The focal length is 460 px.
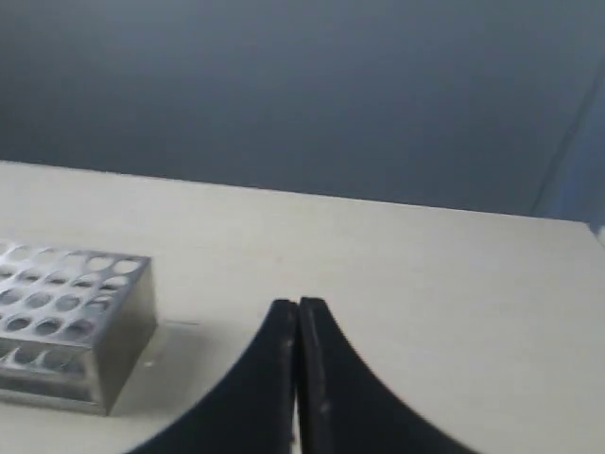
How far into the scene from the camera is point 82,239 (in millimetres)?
615

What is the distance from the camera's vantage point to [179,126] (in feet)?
3.391

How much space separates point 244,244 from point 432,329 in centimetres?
26.5

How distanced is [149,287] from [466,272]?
40.0 centimetres

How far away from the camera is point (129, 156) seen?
1.107 meters

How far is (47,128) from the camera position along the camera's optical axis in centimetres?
112.1

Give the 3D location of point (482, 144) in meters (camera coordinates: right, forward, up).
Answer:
(0.351, 0.907, 0.124)

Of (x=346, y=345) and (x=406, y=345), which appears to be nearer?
(x=346, y=345)

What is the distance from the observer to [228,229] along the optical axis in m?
0.663

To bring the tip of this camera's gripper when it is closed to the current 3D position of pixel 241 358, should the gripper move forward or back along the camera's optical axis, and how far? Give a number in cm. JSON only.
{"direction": "back", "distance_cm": 3.3}

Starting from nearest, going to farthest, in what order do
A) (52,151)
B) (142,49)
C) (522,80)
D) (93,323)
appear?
(93,323) → (522,80) → (142,49) → (52,151)

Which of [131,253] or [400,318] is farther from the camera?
[131,253]

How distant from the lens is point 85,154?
3.723 feet

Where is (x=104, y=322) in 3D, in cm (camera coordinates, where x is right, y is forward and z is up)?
(-15.9, 37.9, -9.2)

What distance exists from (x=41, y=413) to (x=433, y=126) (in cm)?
77.3

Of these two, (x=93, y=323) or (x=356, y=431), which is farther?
(x=93, y=323)

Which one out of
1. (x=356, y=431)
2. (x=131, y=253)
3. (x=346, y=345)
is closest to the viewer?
(x=356, y=431)

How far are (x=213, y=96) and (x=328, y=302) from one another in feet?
1.944

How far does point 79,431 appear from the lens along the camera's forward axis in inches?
15.37

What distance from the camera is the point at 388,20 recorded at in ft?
2.757

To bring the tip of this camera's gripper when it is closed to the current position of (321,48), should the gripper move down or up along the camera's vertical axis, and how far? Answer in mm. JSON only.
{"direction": "up", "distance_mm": 334}

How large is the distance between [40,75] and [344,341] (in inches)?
46.13

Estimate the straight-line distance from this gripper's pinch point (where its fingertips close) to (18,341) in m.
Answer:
0.334

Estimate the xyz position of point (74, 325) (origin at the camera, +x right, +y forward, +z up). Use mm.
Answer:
(-181, 375, -94)

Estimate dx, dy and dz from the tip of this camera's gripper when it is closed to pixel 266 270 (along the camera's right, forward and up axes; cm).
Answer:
(-4.4, 47.2, -4.8)

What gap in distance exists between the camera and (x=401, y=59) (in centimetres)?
86.6

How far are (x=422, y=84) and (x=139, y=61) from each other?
579 millimetres
